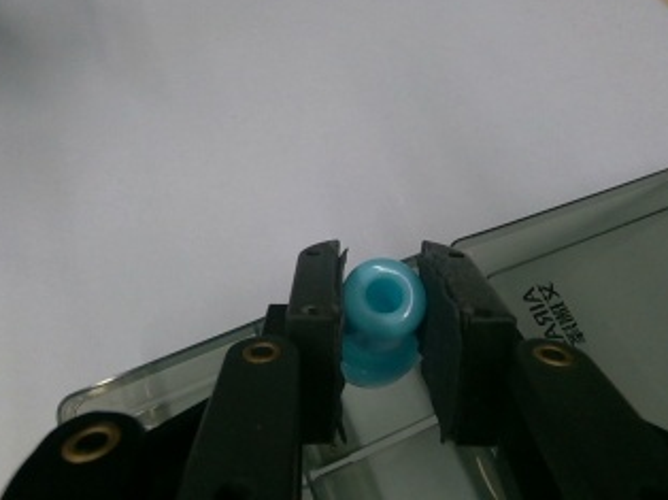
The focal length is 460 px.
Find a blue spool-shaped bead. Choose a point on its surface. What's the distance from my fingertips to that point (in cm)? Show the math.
Where the fingertips would meet: at (370, 271), depth ≈ 11.2 cm
Blue spool-shaped bead: at (386, 303), depth ≈ 9.5 cm
Forward = object depth - fingertip depth = 9.5 - 11.2 = -1.7 cm
Right of the fingertips ≈ 0.2 cm
Down from the fingertips ≈ 0.6 cm
Total distance = √(forward² + right² + down²) = √((-1.7)² + 0.2² + 0.6²) = 1.8 cm
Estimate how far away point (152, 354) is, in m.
0.187
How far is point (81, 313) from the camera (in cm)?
19.5
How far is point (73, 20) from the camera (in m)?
0.274
